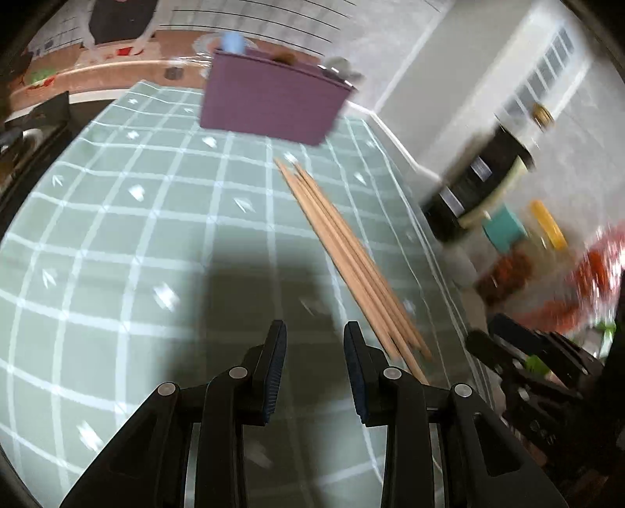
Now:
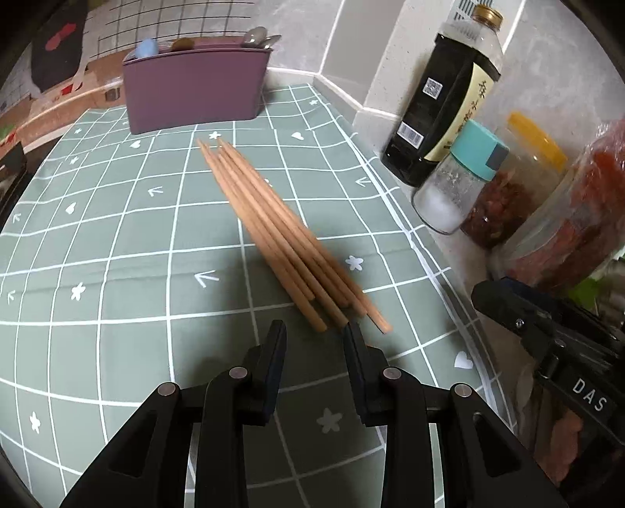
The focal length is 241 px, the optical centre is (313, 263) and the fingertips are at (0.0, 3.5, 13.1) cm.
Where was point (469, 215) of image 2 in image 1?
[482, 277]
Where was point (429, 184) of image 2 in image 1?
[458, 246]
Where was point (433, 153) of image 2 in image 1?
[466, 222]
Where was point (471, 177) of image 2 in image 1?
[491, 248]
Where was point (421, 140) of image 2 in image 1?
[460, 209]
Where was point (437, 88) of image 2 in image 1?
[486, 171]
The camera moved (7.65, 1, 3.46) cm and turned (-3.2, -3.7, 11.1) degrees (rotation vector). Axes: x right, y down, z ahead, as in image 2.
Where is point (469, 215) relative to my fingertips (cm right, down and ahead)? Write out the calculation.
Match in image 1: (482, 277)
Lens distortion: too large to triangulate
Depth ≈ 23.3 cm
Right of the camera ≈ 18.1 cm
Down from the camera ≈ -5.7 cm
From the fingertips = (right, down, depth) - fingertips = (18.1, -5.7, 23.3) - (0.0, 3.5, 13.1) = (18.1, -9.2, 10.2) cm
Would the fingertips close on that exact spot? no
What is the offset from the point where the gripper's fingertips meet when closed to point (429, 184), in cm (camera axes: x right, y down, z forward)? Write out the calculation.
Match in image 1: (458, 246)
Lens distortion: too large to triangulate
Depth ≈ 21.6 cm
Right of the camera ≈ 11.8 cm
Down from the camera ≈ -8.1 cm
From the fingertips = (right, down, depth) - fingertips = (11.8, -8.1, 21.6) - (0.0, 3.5, 13.1) = (11.8, -11.6, 8.5) cm
Would the fingertips close on that exact spot? no
